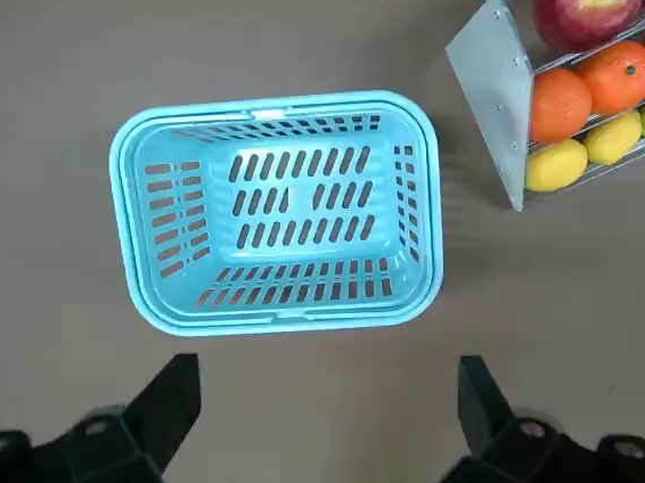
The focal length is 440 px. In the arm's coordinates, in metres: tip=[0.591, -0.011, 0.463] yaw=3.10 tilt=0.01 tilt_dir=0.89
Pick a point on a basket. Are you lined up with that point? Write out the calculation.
Basket: pixel (274, 112)
Spot straight below the gripper: (356, 212)
Gap right in the image: about -0.076 m
Gap up in the image: about 0.118 m
Image right, in the arm's axes = (cos(yaw), sin(yaw)) = (cos(3.10), sin(3.10)) = (-0.999, 0.042)
Image up, in the arm's axes = (-sin(yaw), cos(yaw)) = (-0.042, -0.999)
Move = gap right * image right + gap up * image up = -0.076 * (-0.999, 0.042) + 0.118 * (-0.042, -0.999) = (0.071, -0.121) m
New position = tip + move = (0.591, -0.011) + (0.071, -0.121) = (0.662, -0.132) m
Length of the move = sqrt(0.071^2 + (-0.121)^2) = 0.140 m
Lined up (within 0.02 m)? 0.140 >= 0.02, so no
